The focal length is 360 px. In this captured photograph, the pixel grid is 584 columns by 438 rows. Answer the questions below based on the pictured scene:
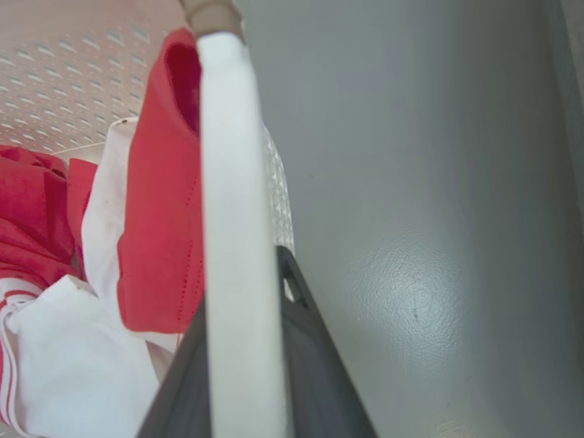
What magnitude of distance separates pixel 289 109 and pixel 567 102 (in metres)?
0.135

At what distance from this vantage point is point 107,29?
12.6 centimetres

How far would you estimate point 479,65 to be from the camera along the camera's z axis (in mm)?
195

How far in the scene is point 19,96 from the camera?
0.512ft

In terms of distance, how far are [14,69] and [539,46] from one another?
250 mm

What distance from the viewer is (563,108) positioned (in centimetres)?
18.6

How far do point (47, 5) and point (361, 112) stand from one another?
15.4 centimetres

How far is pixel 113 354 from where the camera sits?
0.151 meters

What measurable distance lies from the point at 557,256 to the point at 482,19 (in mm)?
126

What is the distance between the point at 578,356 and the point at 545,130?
0.107 m

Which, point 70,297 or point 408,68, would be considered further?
point 408,68

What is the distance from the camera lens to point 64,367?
15.1 centimetres

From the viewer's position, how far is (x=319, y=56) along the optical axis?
0.211 m

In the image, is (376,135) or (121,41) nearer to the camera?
(121,41)

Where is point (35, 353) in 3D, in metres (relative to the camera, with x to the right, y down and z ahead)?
(-0.121, 0.064, 0.149)

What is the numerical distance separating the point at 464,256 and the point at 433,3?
13.7 centimetres

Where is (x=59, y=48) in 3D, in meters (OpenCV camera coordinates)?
(-0.095, -0.071, 0.134)

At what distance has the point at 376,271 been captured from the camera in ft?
0.633

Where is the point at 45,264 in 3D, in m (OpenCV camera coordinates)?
(-0.122, 0.023, 0.158)

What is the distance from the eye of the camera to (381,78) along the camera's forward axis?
204 mm

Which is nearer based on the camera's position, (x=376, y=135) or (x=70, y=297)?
(x=70, y=297)
